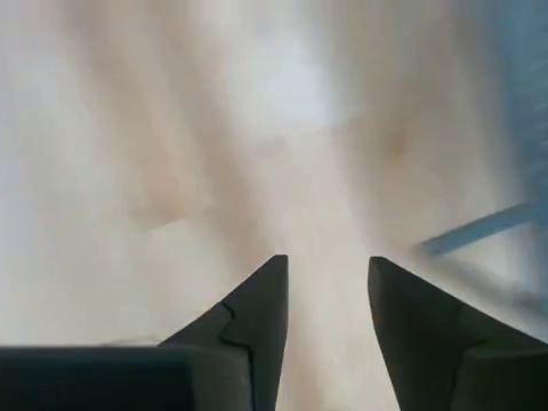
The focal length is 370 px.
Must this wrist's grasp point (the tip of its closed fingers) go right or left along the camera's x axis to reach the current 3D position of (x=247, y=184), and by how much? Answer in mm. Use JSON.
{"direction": "left", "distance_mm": 36}

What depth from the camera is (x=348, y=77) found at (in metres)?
0.268

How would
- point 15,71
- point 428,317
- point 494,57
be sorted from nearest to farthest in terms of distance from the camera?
point 428,317
point 15,71
point 494,57

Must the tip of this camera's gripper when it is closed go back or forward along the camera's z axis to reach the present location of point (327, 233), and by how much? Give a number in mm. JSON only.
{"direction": "forward", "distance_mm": 171}

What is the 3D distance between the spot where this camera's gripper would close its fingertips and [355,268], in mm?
185

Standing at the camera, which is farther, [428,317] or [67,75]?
[67,75]

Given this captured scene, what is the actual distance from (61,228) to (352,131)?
0.214 metres

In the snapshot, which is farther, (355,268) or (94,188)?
(355,268)

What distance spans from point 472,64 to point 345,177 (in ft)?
0.438

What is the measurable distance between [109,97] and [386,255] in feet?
0.752

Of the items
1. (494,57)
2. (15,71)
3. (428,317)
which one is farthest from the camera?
(494,57)

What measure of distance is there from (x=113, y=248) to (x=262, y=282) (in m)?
0.208

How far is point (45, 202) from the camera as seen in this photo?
0.254 m

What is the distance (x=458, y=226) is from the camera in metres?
0.291

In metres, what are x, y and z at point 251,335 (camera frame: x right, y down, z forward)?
(-0.004, 0.022, 0.062)

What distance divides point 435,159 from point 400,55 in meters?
0.083

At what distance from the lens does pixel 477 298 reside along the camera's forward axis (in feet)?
0.985

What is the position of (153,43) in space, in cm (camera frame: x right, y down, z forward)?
(-8.0, -10.7, 25.1)

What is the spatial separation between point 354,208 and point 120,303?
0.183 metres

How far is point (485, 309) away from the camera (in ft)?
0.992

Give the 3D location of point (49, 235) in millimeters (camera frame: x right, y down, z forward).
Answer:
(-151, 20, 257)

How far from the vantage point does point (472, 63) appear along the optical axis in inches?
10.91

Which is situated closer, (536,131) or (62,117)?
(62,117)

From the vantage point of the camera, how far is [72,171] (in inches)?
9.99

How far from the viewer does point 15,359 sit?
0.036 m

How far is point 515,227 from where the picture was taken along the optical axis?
297 millimetres

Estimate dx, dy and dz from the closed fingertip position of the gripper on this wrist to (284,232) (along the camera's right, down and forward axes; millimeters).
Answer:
(-9, 0, 167)
